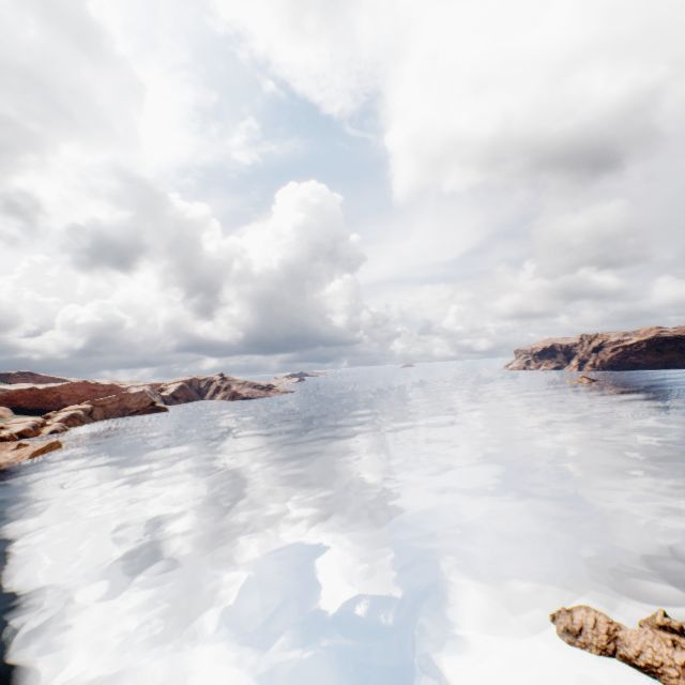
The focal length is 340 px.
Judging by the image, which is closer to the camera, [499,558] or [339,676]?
[339,676]

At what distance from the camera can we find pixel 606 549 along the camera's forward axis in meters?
19.6

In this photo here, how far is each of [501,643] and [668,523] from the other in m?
16.3

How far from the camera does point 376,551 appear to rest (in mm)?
21219

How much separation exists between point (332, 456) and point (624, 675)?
33.1 metres

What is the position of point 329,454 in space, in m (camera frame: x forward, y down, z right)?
(44.28, 14.46, -1.73)

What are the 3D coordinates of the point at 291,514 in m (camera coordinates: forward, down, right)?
(27.44, 13.76, -4.07)

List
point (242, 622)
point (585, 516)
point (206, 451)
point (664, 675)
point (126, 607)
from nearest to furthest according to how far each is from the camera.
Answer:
point (664, 675)
point (242, 622)
point (126, 607)
point (585, 516)
point (206, 451)

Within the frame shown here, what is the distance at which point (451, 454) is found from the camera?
40250 mm

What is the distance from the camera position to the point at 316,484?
3378cm

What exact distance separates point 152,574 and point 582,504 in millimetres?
29619

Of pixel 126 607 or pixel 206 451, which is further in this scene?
pixel 206 451

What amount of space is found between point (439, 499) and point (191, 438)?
49.4 metres

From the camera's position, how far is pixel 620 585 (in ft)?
54.6

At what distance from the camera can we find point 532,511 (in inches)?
981

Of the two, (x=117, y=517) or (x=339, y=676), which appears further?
(x=117, y=517)

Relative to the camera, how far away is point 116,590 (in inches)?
762

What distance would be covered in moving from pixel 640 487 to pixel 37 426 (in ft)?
356

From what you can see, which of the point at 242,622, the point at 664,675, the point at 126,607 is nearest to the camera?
the point at 664,675

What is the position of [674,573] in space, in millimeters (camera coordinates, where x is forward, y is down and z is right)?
(17266, 11627, 16753)

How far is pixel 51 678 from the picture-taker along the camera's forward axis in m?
13.9

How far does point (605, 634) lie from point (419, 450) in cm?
2980

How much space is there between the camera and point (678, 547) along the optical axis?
1930cm
